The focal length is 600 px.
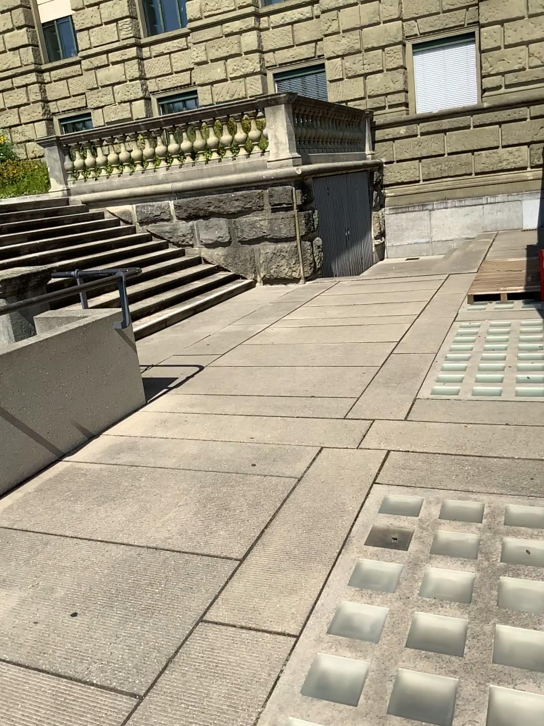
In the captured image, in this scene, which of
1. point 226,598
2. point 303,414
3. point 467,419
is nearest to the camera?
point 226,598

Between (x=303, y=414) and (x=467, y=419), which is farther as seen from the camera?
(x=303, y=414)

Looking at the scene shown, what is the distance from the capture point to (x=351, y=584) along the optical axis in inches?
90.4

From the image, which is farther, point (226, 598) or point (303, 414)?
point (303, 414)

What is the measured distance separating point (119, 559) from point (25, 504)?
93cm

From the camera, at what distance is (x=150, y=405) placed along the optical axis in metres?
4.59

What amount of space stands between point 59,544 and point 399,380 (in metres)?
2.64

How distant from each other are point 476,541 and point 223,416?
2.14m

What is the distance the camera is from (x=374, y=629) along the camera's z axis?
204 cm

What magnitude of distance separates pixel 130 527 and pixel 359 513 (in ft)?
3.63

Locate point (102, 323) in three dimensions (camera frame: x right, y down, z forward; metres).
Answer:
(-1.23, -0.23, 4.38)

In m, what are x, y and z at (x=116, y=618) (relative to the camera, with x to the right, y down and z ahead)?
(-0.59, 1.00, 2.29)

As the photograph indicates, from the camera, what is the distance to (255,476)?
3.29 m

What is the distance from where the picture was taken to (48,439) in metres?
3.79

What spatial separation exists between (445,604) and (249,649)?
27.9 inches

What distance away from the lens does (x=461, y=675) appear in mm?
1837

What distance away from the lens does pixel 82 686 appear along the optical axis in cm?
198

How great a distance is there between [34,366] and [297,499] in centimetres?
185

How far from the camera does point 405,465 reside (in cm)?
319

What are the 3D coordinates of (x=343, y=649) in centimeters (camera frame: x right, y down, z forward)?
(24, 97, 198)

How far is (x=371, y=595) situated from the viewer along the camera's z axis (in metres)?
2.21

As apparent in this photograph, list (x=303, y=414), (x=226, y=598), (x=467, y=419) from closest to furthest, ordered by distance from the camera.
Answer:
(x=226, y=598) < (x=467, y=419) < (x=303, y=414)

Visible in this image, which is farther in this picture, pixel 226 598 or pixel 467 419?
pixel 467 419
